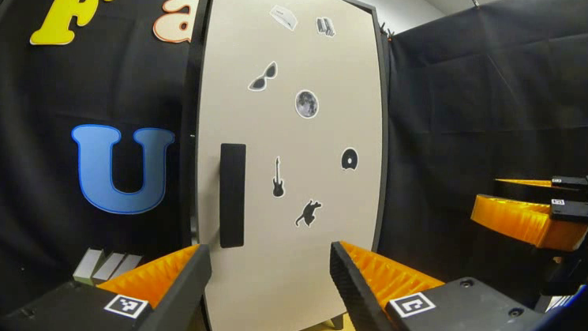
Q: please estimate depth for the surface at 156,24
(in centimeters)
A: The surface at 156,24 sits about 62.7 cm away.
Q: Please determine how far apart the surface at 156,24 and the surface at 80,12 are. (in centimeters)
A: That's roughly 30.0 cm.
Q: is the surface at 80,12 nearer to camera compared to the surface at 421,102
A: Yep.
Q: Would you say the surface at 116,120 is behind the surface at 464,35, depth-wise, from the camera's view?
A: Nope.
Q: Any idea how far the surface at 470,70 is from the surface at 421,102, in centimeters?
A: I'd say 32.9 cm.
Q: I want to know how far the surface at 98,12 is from the surface at 116,120. (in centimeters)
A: About 44.4 cm.
Q: The surface at 98,12 or the surface at 470,70, farther from camera?
A: I think the surface at 470,70.
